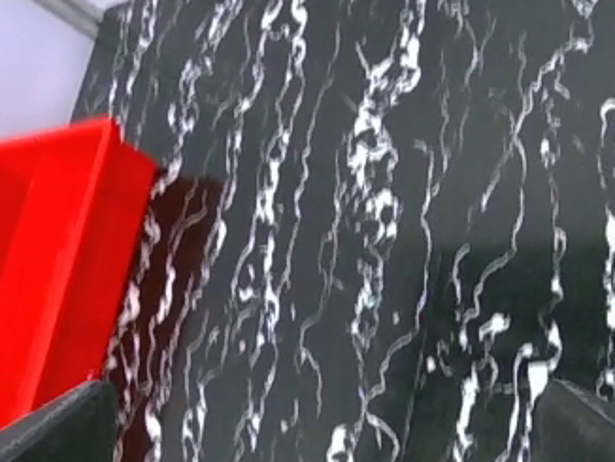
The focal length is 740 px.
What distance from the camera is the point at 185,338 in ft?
2.25

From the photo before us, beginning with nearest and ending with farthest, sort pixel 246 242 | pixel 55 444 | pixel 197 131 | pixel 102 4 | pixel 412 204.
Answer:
pixel 55 444 → pixel 412 204 → pixel 246 242 → pixel 197 131 → pixel 102 4

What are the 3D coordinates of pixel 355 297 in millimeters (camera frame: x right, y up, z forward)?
(38, -53, 580)

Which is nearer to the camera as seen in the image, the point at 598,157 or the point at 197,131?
the point at 598,157

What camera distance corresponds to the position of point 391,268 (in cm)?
56.7

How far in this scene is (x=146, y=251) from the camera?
2.543ft

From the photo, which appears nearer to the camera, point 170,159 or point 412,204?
point 412,204

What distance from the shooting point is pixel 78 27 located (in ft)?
3.42

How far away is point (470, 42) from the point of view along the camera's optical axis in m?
0.60

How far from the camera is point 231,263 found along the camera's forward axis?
687mm

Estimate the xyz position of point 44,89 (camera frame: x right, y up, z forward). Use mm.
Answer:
(-349, 186, 1013)

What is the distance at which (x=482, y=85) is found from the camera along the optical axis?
1.899 ft

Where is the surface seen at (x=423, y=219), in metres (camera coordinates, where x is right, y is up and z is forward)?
(0.089, 0.008, 0.566)

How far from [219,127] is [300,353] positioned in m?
0.28

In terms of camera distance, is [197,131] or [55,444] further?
[197,131]

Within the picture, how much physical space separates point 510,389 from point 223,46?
1.685ft

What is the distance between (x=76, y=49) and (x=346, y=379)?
0.70 metres

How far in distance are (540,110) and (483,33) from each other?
9.6cm

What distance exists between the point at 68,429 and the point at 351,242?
48.9cm

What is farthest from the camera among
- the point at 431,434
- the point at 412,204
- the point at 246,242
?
the point at 246,242

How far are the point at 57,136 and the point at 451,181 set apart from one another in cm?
46.5

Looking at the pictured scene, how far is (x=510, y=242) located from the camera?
51.1 cm

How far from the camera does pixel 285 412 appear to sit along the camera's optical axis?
22.84 inches
